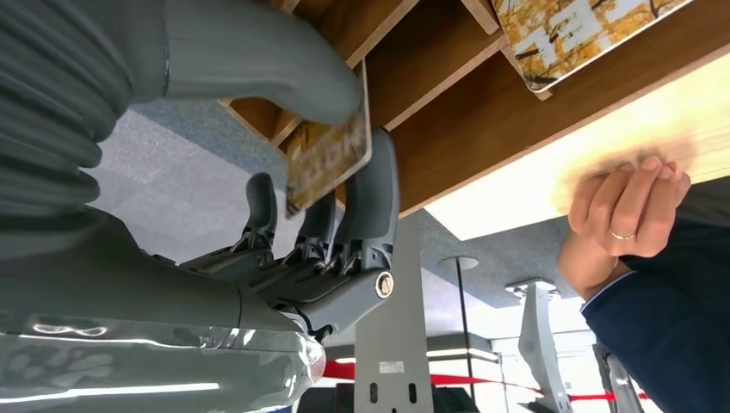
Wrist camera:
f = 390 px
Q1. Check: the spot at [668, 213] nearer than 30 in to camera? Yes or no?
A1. yes

